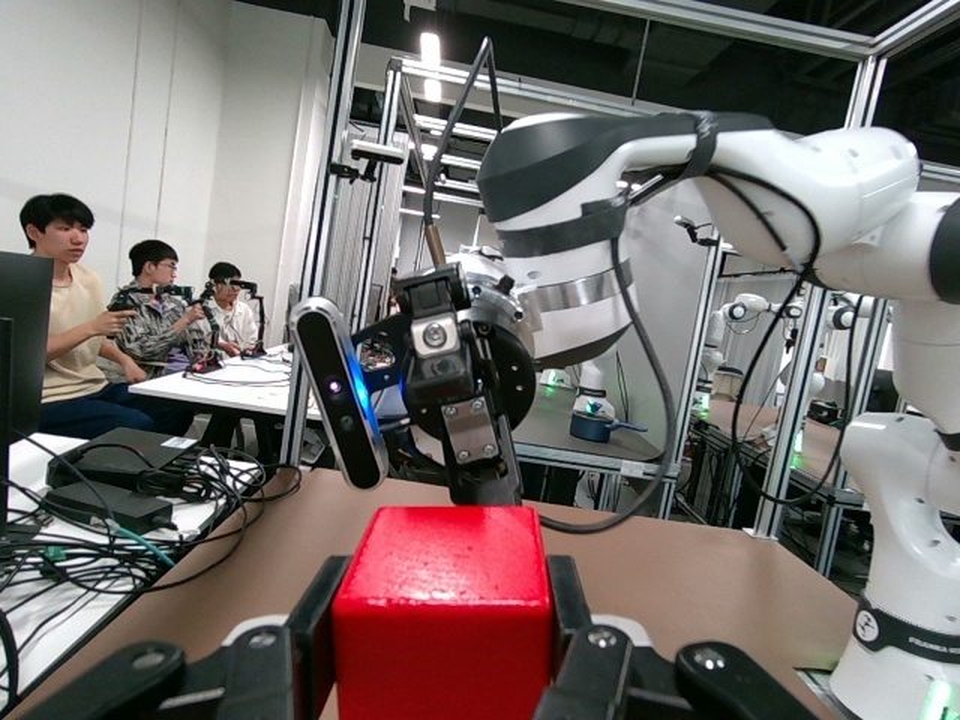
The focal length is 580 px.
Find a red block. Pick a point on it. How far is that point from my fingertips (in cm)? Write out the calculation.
Where the fingertips would meet: at (448, 586), depth ≈ 16.4 cm
Red block: at (441, 606), depth ≈ 12.2 cm
Forward = object depth − fingertip depth = 12.2 − 16.4 = -4.2 cm
Right of the fingertips ≈ 0.1 cm
Down from the fingertips ≈ -1.2 cm
Straight-line distance = √(forward² + right² + down²) = √((-4.2)² + 0.1² + (-1.2)²) = 4.4 cm
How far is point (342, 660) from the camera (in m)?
0.124
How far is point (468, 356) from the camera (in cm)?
30.0
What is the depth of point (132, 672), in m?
0.102
